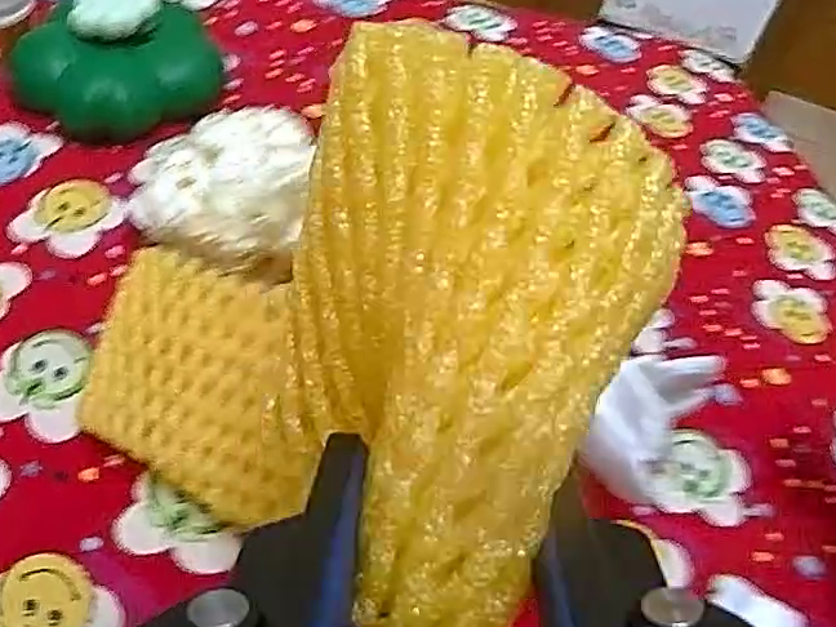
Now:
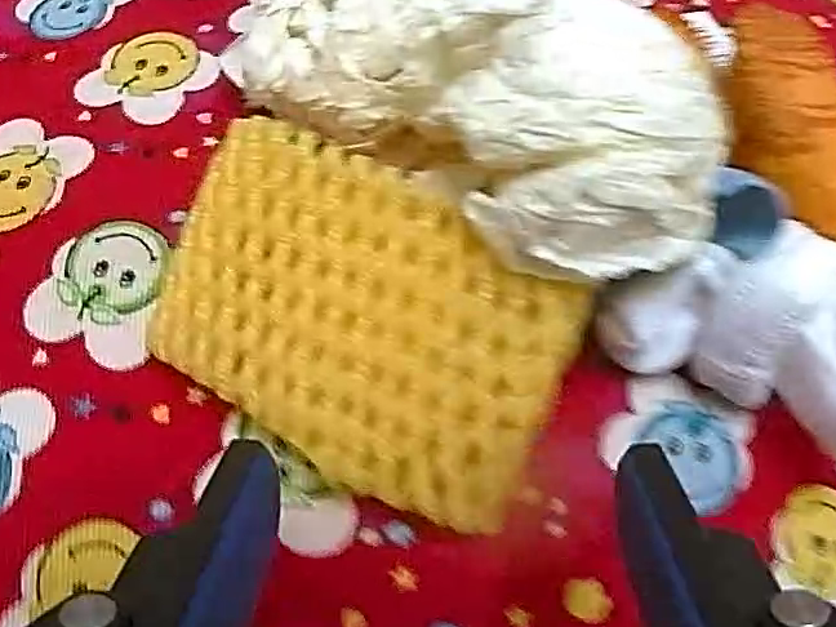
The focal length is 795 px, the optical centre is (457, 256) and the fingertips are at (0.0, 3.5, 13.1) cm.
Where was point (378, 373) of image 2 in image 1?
[249, 435]
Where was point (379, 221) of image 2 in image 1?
[247, 323]
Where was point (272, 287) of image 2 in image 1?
[170, 375]
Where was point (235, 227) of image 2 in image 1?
[141, 331]
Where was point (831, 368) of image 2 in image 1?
[606, 422]
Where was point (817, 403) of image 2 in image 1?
[596, 450]
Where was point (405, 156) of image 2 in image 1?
[268, 275]
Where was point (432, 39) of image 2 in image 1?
[284, 187]
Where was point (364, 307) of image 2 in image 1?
[238, 387]
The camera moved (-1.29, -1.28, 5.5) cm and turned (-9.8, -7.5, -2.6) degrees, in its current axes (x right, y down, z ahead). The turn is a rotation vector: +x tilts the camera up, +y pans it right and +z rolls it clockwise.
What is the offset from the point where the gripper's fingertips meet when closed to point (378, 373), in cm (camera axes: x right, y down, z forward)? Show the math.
In image 1: (249, 435)
Lens distortion: too large to triangulate
Estimated depth ≈ 14.8 cm
Right of the camera = (x − centre x) × depth / focal length = (378 − 457) × 14.8 / 795 = -1.5 cm
Down from the camera = (y − centre y) × depth / focal length = (373 − 256) × 14.8 / 795 = 2.2 cm
From the fingertips = (right, down, depth) − fingertips = (-1.5, 2.2, 14.8) − (0.0, 3.5, 13.1) = (-1.5, -1.3, 1.7) cm
Between the fingers? no
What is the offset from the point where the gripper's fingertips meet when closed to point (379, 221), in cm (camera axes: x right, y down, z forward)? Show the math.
In image 1: (247, 323)
Lens distortion: small
Corrected for the turn = (247, 323) rotated by (9.8, 7.5, 2.6) degrees = (356, 180)
Disparity in y = 180 − 221 = -41 px
Pixels from centre = 180 − 256 = -76 px
Depth = (focal length × move down − pixels from centre × move ahead) / disparity = (795 × (-1.28) − (-76) × 5.5) / (-41) = (-1017.6 − (-418)) / (-41) = -599.6 / (-41) = 14.6 cm
Right of the camera = (x − centre x) × depth / focal length = (379 − 457) × 14.6 / 795 = -1.4 cm
Down from the camera = (y − centre y) × depth / focal length = (221 − 256) × 14.6 / 795 = -0.6 cm
From the fingertips = (right, down, depth) − fingertips = (-1.4, -0.6, 14.6) − (0.0, 3.5, 13.1) = (-1.4, -4.1, 1.5) cm
Between the fingers? no
